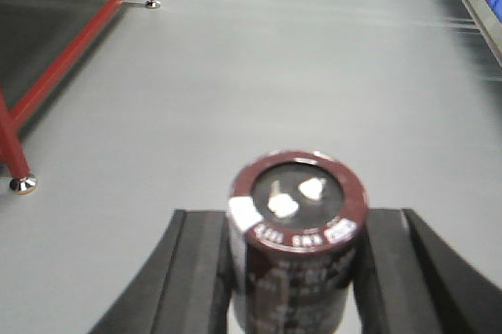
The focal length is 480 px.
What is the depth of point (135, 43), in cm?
219.7
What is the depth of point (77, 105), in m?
1.843
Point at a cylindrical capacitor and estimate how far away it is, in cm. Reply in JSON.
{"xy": [298, 202], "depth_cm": 11.0}
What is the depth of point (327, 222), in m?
0.108
